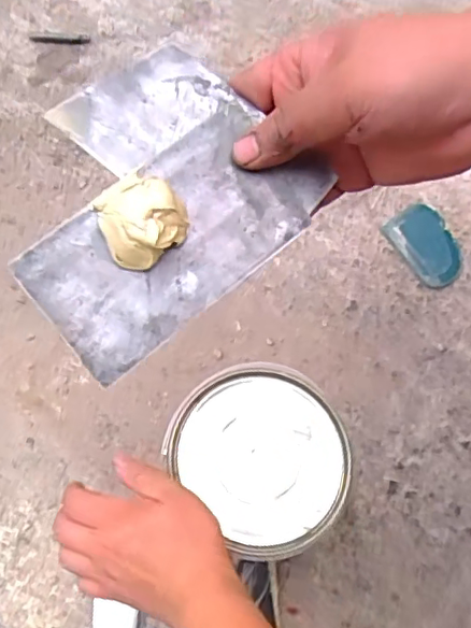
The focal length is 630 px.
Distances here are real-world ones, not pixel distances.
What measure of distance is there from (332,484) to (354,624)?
206 mm

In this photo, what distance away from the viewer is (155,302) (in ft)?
0.961

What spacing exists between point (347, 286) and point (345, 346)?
0.245 feet

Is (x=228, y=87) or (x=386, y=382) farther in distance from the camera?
(x=386, y=382)

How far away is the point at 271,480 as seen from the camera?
0.536 metres

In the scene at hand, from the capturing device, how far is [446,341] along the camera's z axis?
29.06 inches

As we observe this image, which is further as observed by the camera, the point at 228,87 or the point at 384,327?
the point at 384,327

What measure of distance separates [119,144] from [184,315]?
0.301 ft

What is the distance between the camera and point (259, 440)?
0.546 meters

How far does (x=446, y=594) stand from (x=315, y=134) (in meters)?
0.547

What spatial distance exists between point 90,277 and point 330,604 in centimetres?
50.0

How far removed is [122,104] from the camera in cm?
30.9

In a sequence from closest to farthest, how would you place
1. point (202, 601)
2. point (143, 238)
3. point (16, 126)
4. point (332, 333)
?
point (143, 238) → point (202, 601) → point (332, 333) → point (16, 126)

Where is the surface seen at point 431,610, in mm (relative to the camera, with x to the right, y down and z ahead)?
(196, 296, 648)

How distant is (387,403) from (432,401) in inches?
1.95

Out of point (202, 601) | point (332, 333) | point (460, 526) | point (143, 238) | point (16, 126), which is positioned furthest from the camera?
point (16, 126)

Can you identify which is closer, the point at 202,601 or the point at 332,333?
the point at 202,601

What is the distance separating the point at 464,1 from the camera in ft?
2.964

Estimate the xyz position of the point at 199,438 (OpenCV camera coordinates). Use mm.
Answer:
(-31, 107, 544)

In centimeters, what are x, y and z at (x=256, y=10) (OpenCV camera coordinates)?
(3.0, -43.3, 88.0)

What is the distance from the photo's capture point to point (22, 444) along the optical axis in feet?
2.286

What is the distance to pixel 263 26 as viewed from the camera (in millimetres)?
858

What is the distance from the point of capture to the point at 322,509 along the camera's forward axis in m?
0.522
